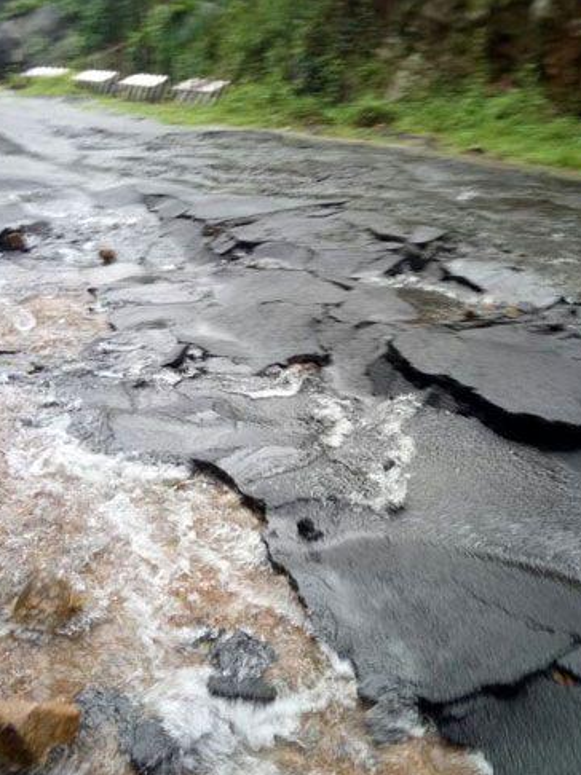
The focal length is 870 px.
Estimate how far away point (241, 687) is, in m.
2.521
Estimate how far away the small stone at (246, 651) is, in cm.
265.7
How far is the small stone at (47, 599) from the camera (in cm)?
281.1
